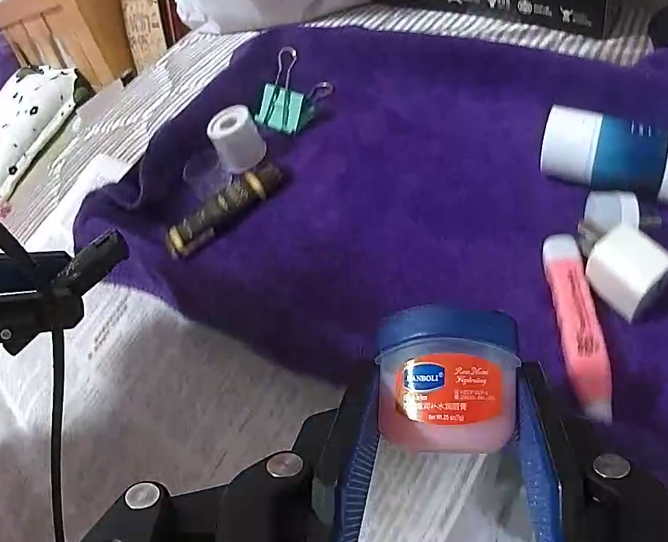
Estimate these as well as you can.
greater camera distance (pixel (275, 519), pixel (151, 265)) = pixel (151, 265)
distance camera to pixel (566, 197) (centimetres) = 21.3
lens-to-pixel (96, 440) distance (centimetres) = 21.8
camera depth of pixel (521, 277) (centimetres) = 19.8
camera range to pixel (310, 244) (centimetres) = 24.3
estimated depth of pixel (442, 297) (centimetres) = 20.4
